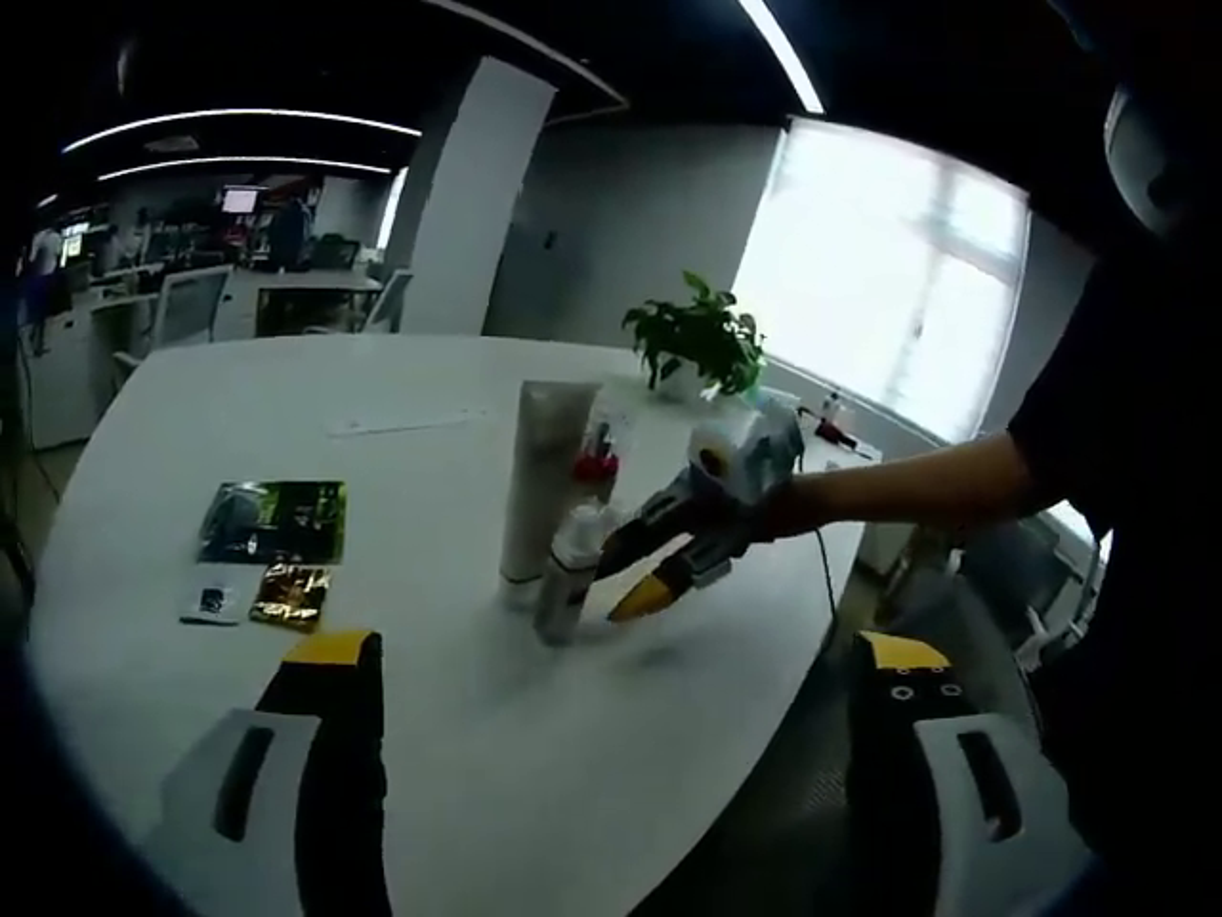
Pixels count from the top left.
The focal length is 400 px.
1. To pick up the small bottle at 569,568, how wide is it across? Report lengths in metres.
0.032 metres
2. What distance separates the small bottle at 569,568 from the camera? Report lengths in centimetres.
25.5 centimetres
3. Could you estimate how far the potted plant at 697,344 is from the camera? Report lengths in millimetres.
1007 millimetres
